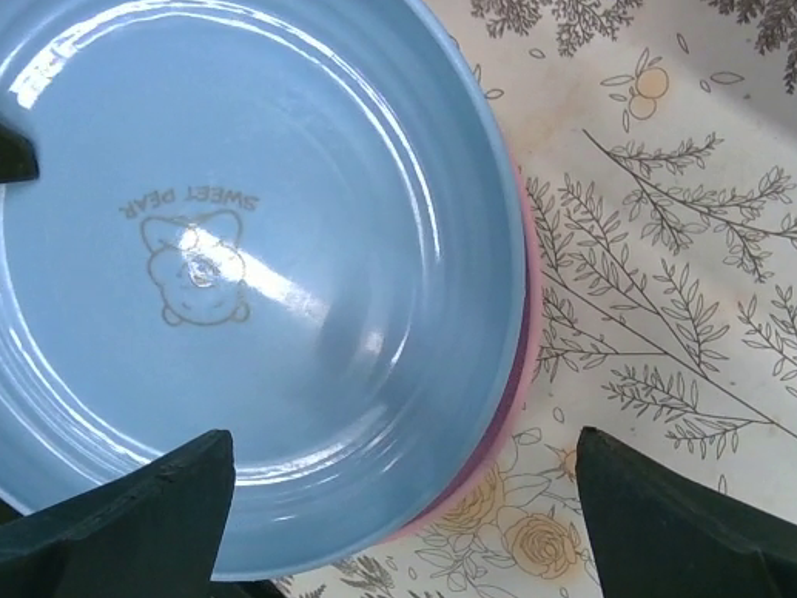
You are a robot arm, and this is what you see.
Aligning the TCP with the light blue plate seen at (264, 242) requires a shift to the left.
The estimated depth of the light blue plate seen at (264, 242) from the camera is 18.4cm.
